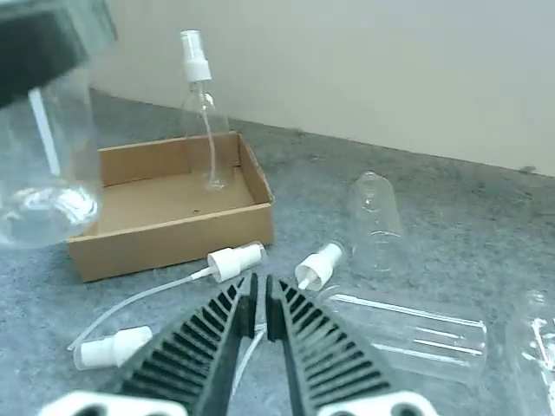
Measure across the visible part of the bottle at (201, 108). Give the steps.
Physical size ~ 14.5 cm
Opposite edges: (183, 31), (220, 188)
Size in the image = sqrt((220 - 183)**2 + (188 - 31)**2) = 161 px
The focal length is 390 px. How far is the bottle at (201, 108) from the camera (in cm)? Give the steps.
Depth = focal length * physical size / size in the image = 390 * 14.5 / 161 = 35.1 cm
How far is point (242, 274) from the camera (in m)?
0.297
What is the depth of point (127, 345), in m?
0.229
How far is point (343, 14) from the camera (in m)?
0.411
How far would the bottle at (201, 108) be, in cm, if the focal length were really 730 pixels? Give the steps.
Depth = focal length * physical size / size in the image = 730 * 14.5 / 161 = 65.7 cm
